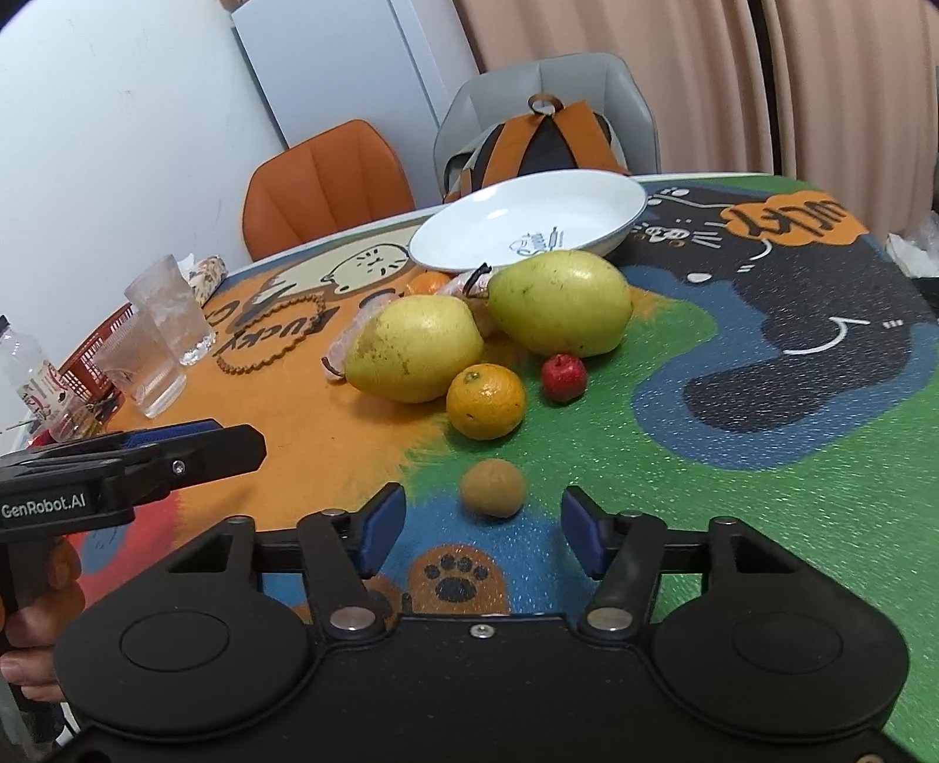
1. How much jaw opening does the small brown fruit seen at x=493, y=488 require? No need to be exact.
The small brown fruit seen at x=493, y=488 has a width of 28 millimetres.
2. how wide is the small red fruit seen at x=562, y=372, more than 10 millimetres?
Yes.
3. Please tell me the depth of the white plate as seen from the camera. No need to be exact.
The z-distance from the camera to the white plate is 406 millimetres.
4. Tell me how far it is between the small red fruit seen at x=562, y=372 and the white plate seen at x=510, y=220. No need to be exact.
From the small red fruit seen at x=562, y=372 to the white plate seen at x=510, y=220 it is 242 millimetres.
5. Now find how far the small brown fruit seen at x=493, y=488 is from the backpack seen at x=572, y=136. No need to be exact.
The small brown fruit seen at x=493, y=488 lies at a distance from the backpack seen at x=572, y=136 of about 694 millimetres.
